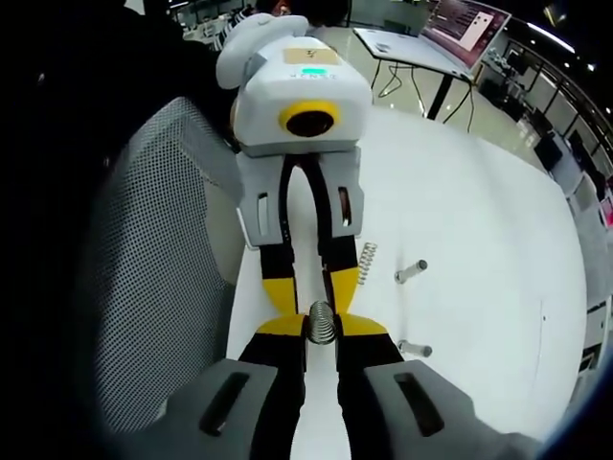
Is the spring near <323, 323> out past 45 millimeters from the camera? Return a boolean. true
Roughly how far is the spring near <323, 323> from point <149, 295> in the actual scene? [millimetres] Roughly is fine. 166 millimeters
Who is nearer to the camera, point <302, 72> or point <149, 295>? point <302, 72>
